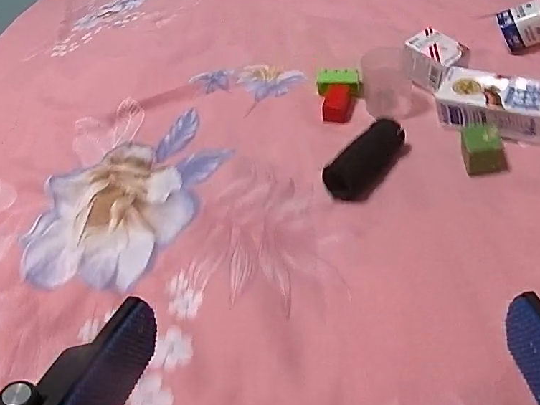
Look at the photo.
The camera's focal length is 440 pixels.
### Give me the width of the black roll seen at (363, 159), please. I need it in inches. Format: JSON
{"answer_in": 1.5}

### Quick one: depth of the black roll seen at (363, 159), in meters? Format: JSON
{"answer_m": 0.343}

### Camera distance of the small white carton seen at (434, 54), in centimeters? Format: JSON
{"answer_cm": 40.9}

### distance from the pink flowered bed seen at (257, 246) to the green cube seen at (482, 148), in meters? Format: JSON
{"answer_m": 0.187}

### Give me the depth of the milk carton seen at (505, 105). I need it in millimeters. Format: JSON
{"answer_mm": 347}

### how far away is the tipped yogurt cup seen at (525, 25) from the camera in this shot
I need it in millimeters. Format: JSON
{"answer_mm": 447}

